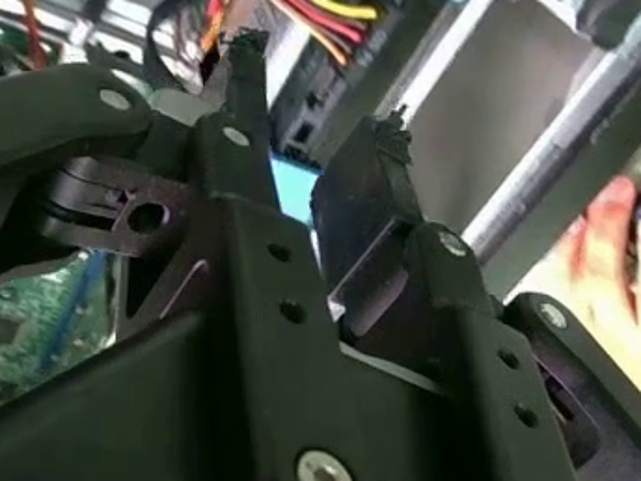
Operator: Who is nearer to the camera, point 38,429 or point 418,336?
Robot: Point 38,429 is the nearer one.
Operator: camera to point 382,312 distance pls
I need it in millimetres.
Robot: Roughly 126 mm from the viewpoint.
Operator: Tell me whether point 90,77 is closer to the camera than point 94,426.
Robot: no
